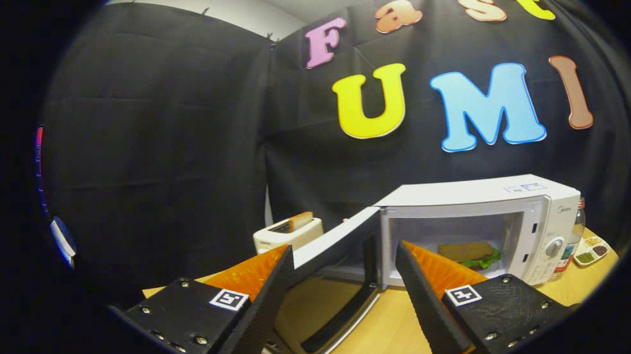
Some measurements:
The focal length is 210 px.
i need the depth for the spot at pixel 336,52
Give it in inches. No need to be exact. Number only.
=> 32
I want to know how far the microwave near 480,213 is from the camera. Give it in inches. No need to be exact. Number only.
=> 10
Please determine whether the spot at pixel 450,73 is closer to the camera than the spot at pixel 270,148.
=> yes
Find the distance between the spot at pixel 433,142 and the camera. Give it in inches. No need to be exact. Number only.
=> 23
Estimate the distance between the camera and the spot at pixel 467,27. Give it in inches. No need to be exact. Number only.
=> 16
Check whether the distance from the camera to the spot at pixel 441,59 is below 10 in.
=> no
